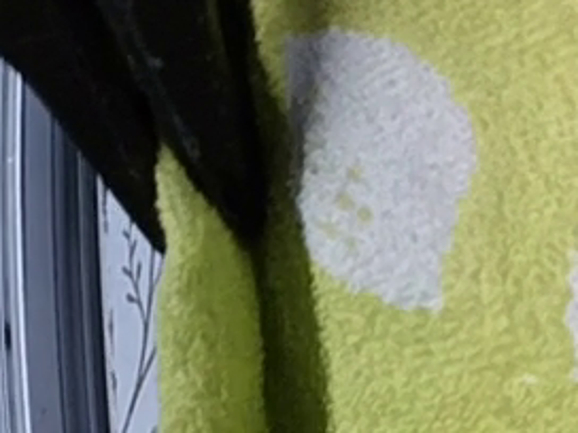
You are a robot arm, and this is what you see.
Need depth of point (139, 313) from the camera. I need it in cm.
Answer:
Close to 14 cm.
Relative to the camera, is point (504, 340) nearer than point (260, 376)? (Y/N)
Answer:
Y
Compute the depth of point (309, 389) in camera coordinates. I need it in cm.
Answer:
Around 9 cm.
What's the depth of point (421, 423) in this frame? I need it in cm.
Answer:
8 cm, roughly.
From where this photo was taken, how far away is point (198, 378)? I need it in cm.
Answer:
Looks like 9 cm.
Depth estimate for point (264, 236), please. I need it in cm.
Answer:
10 cm from the camera.
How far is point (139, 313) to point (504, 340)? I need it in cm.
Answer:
They're about 9 cm apart.
